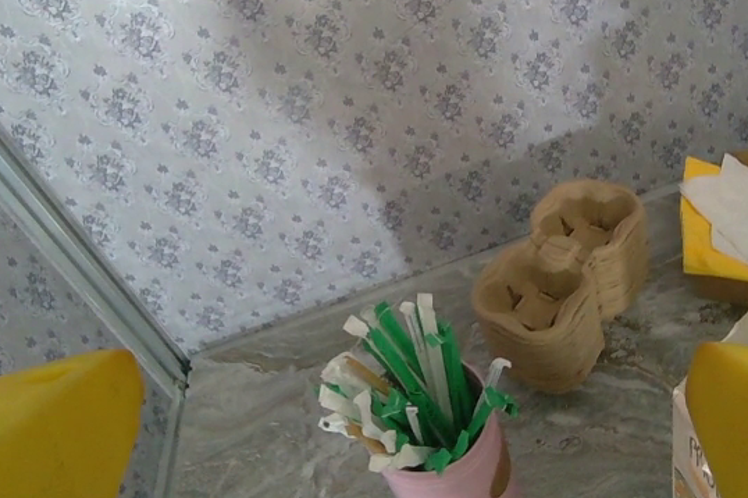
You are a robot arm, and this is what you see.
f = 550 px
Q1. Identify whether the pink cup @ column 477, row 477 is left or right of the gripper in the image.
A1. right

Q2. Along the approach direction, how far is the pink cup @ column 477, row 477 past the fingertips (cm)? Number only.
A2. 20.1

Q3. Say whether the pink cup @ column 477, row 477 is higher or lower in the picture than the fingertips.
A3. lower

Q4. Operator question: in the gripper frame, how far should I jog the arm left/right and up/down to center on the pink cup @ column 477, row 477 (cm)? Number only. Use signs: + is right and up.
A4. [5.3, -31.3]

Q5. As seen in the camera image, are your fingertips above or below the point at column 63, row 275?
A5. below

